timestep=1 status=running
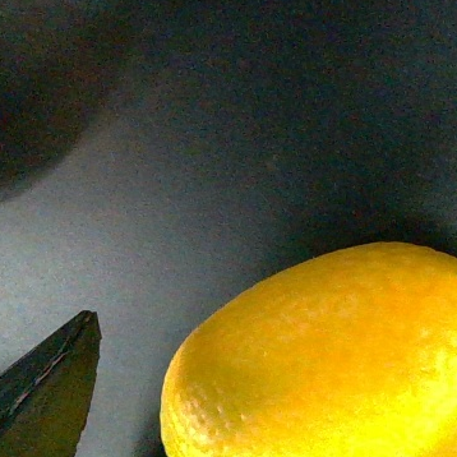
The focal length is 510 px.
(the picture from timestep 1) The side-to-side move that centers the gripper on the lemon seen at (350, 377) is 0.7 cm right.
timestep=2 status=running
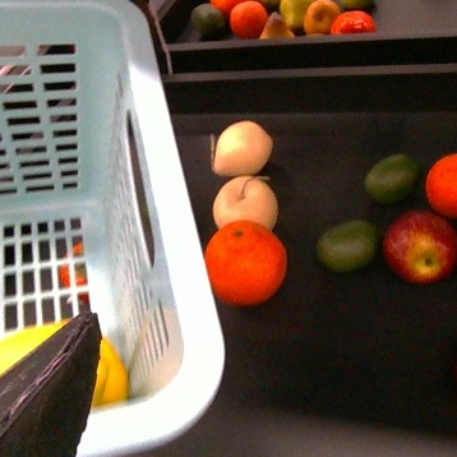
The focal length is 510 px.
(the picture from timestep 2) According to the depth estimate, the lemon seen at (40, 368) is 7.9 cm from the camera.
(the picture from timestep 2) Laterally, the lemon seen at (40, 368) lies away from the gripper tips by 4.3 cm left.
